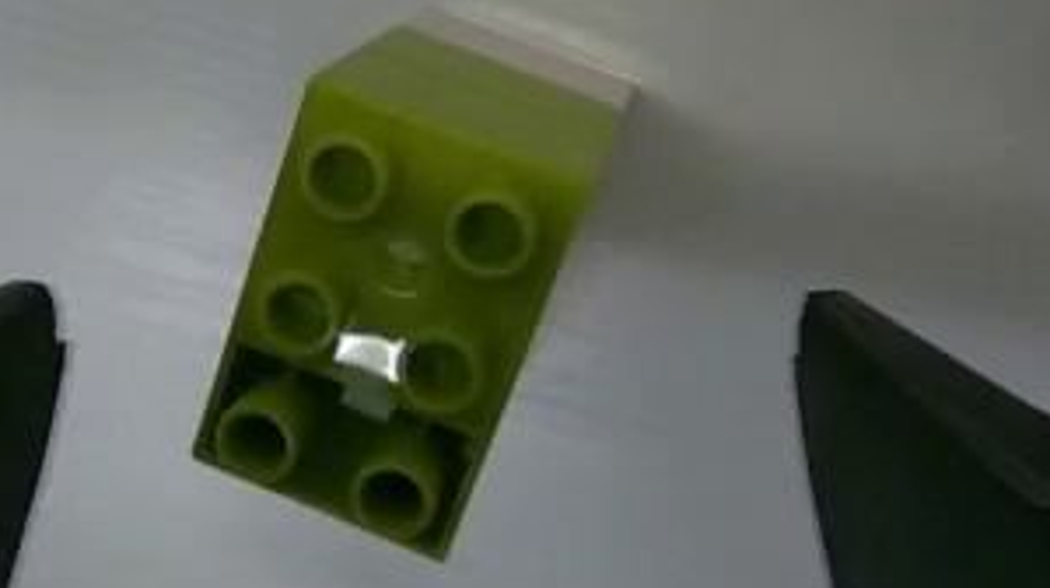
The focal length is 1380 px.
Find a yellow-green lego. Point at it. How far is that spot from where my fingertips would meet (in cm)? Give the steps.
Where the fingertips would meet: at (421, 324), depth ≈ 14.9 cm
Yellow-green lego: at (418, 281), depth ≈ 14.5 cm
Ahead = object depth - fingertip depth = 14.5 - 14.9 = -0.4 cm
Right of the fingertips ≈ 0.0 cm
Down from the fingertips ≈ -0.5 cm
Distance = √(ahead² + right² + down²) = √((-0.4)² + 0.0² + (-0.5)²) = 0.6 cm
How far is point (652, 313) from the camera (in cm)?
20.0
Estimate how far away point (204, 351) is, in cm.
21.5
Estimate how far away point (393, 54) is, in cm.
17.2
